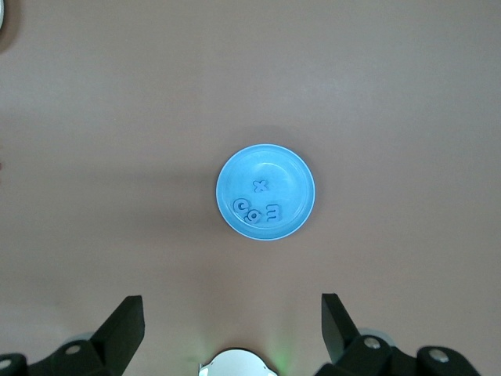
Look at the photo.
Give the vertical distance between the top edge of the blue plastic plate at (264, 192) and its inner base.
1.6 cm
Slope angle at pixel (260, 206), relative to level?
2°
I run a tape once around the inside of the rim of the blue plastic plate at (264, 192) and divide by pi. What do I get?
18.4 cm
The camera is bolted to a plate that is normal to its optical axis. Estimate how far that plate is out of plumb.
77°
